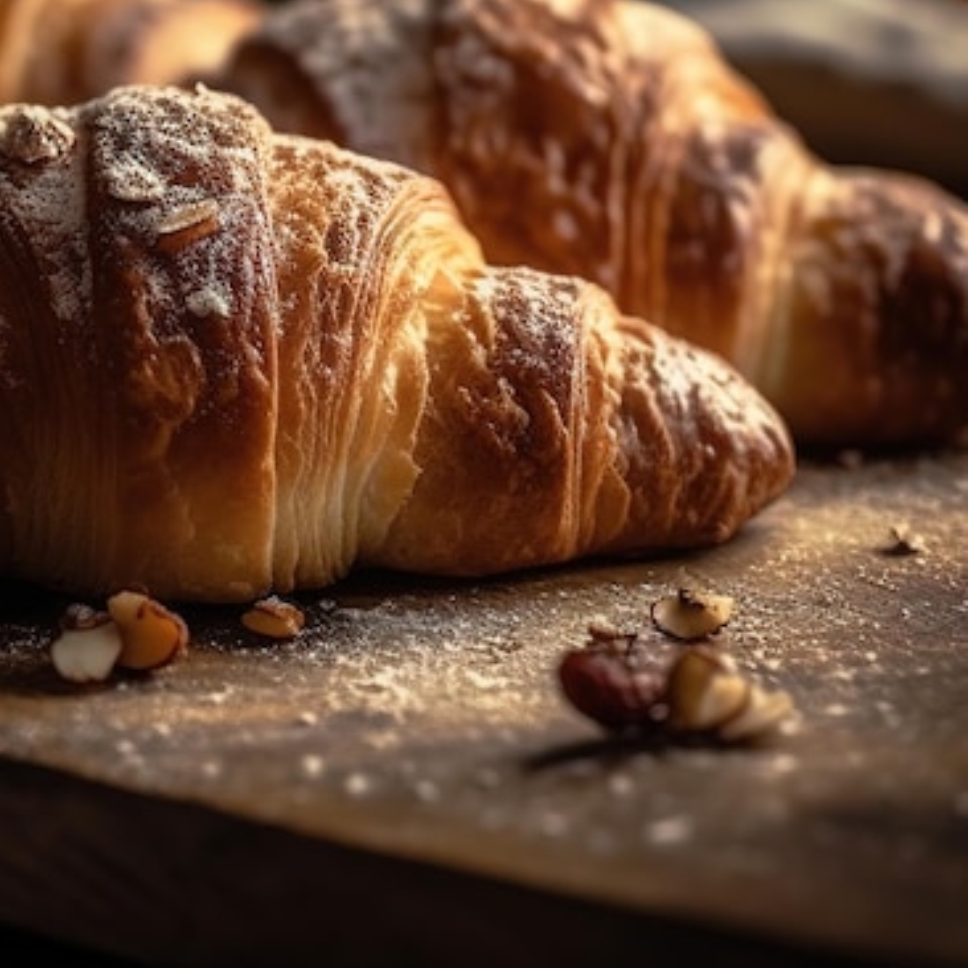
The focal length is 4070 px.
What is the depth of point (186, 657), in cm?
47.6
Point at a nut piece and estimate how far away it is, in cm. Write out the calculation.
Pixel: (723, 699)
Edges: (670, 678), (789, 726)
Size in the image = sqrt((789 - 670)^2 + (726 - 678)^2) = 128 px
Actual size ≈ 1.4 cm
Depth = focal length * actual size / size in the image = 4070 * 1.4 / 128 = 44.5 cm
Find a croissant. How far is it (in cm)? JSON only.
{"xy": [165, 390], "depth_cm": 47.9}
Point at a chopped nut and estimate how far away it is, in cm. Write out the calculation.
Pixel: (614, 683)
Edges: (562, 659), (665, 704)
Size in the image = sqrt((665 - 562)^2 + (704 - 659)^2) = 112 px
Actual size ≈ 1.2 cm
Depth = focal length * actual size / size in the image = 4070 * 1.2 / 112 = 43.6 cm
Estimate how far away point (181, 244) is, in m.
0.486
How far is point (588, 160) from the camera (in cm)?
55.0
